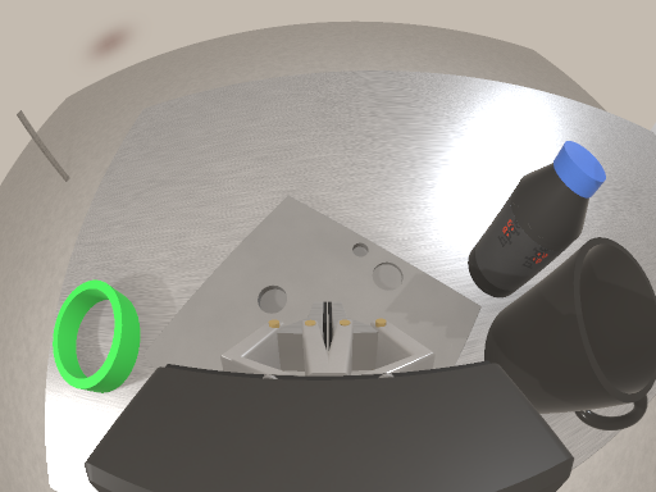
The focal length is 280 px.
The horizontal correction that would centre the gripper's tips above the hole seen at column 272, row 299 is 44 mm.
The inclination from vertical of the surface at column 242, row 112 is 90°.
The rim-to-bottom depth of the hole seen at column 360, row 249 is 5 mm.
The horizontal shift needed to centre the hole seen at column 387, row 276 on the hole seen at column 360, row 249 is 28 mm.
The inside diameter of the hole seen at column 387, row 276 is 21 mm.
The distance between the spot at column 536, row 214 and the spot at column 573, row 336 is 68 mm.
